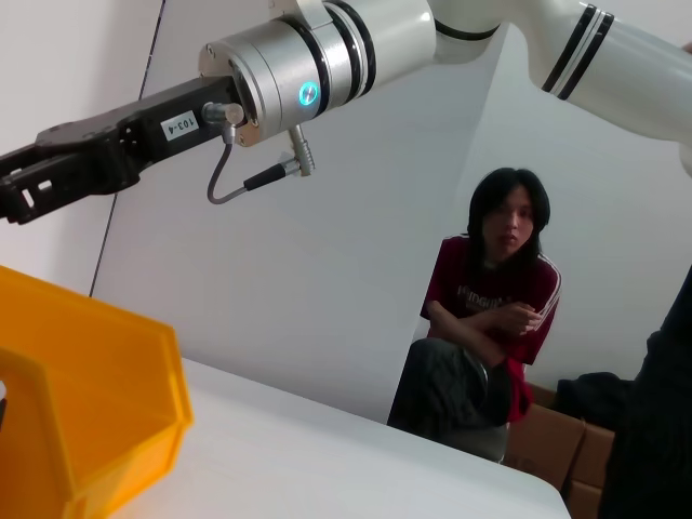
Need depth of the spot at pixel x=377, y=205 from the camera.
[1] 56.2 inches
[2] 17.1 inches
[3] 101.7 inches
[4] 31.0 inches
[4] 31.0 inches
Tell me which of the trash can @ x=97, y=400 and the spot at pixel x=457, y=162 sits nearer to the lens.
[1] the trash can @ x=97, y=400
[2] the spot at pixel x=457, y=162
[1] the trash can @ x=97, y=400
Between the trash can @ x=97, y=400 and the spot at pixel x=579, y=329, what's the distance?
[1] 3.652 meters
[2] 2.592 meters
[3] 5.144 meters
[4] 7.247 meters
[2] 2.592 meters
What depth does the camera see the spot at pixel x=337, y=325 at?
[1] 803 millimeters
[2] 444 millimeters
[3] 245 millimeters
[1] 803 millimeters
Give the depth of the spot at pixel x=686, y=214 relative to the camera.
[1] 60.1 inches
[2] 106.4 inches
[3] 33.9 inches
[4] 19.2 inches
[2] 106.4 inches
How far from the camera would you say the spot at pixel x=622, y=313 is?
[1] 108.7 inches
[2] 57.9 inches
[1] 108.7 inches
